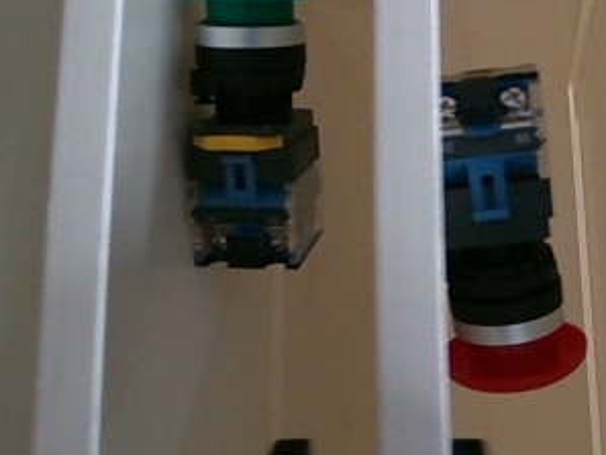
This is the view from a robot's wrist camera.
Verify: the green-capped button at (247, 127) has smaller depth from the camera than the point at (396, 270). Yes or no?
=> no
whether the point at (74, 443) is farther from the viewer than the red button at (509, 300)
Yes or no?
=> no
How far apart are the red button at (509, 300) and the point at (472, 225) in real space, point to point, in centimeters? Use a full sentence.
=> In the real scene, the red button at (509, 300) and the point at (472, 225) are separated by 2.3 cm, point to point.
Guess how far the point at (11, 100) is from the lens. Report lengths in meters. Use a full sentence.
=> Looking through the camera, the point at (11, 100) is about 0.245 m away.
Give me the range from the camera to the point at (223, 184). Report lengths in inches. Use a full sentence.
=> From where the picture was taken, the point at (223, 184) is about 8.5 in away.
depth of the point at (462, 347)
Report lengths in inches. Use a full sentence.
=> In this image, the depth of the point at (462, 347) is roughly 8.0 in.
